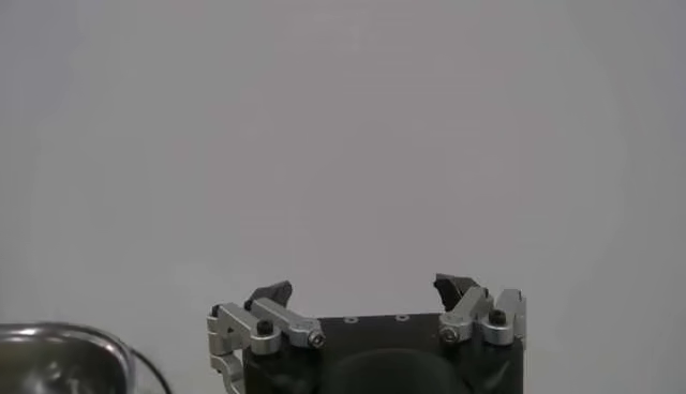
How far off is the point at (34, 134) from whoever took this picture? Roughly is fine.
59 centimeters.

is the point at (152, 326) nearer to camera compared to the point at (596, 212)
Return a boolean.
False

depth of the point at (87, 169)
Roughly is fine.
56 centimeters.

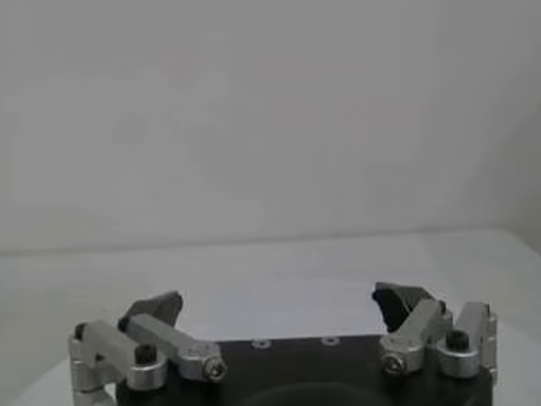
How far off is the point at (22, 3) from whoever took this picture? Roughly is fine.
49 centimeters.

depth of the point at (264, 278)
Roughly is fine.
47 centimeters.

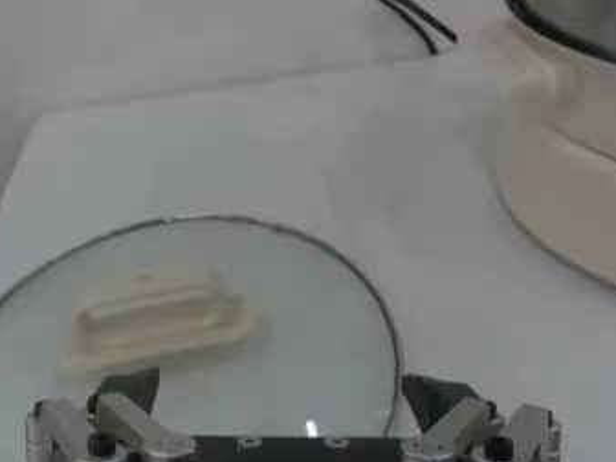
How far off is the point at (55, 371) from whoever took this picture? Roughly is fine.
36 centimeters.

depth of the point at (6, 74)
Roughly is fine.
61 centimeters.

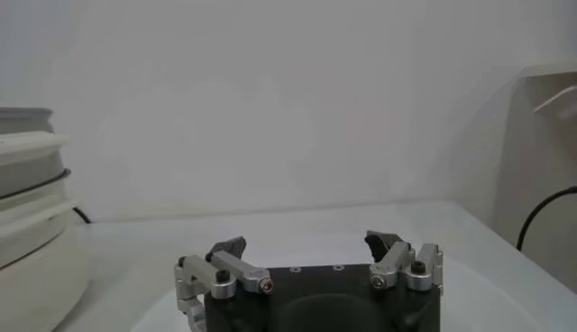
How far off is the point at (476, 31) from whoever took this picture? Roughly is fine.
45 centimeters.

depth of the point at (430, 160)
Roughly is fine.
52 centimeters.

